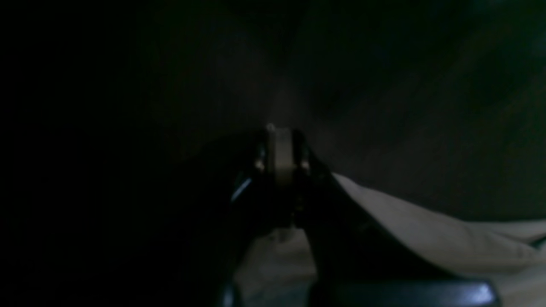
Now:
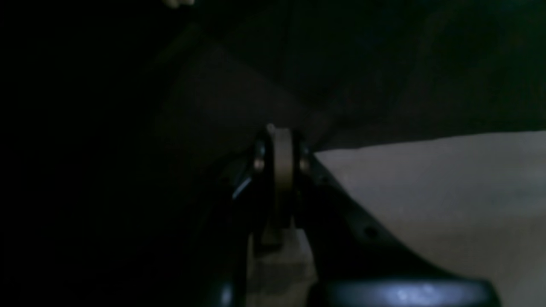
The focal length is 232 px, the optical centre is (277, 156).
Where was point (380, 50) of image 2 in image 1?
[402, 64]
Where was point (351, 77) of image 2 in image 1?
[364, 90]
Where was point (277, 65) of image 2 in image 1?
[275, 51]
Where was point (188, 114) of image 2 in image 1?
[132, 93]
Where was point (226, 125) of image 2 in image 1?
[188, 120]
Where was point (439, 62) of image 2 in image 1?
[458, 95]
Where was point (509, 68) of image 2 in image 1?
[519, 117]
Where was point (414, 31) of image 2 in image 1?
[441, 51]
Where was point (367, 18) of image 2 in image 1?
[396, 19]
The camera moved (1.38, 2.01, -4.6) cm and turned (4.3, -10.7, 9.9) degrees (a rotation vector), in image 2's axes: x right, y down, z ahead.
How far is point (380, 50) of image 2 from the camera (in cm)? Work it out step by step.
Match in image 1: (402, 64)
Lens distortion: small
With the camera's turn undone = (402, 64) rotated by (-4.3, 10.7, -9.9) degrees = (440, 48)
Parallax in x = 440 - 380 = 60 px
Pixels from centre = 440 - 277 = 163 px
Depth = (focal length * move right - pixels from centre * move ahead) / parallax = (232 * 1.38 - 163 * (-4.6)) / 60 = (320.16 - (-749.8)) / 60 = 1069.96 / 60 = 17.8 cm
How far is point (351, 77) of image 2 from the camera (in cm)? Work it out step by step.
Match in image 1: (364, 90)
Lens distortion: small
With the camera's turn undone = (364, 90) rotated by (-4.3, 10.7, -9.9) degrees = (402, 85)
Parallax in x = 402 - 351 = 51 px
Pixels from centre = 402 - 277 = 125 px
Depth = (focal length * move right - pixels from centre * move ahead) / parallax = (232 * 1.38 - 125 * (-4.6)) / 51 = (320.16 - (-575)) / 51 = 895.16 / 51 = 17.6 cm
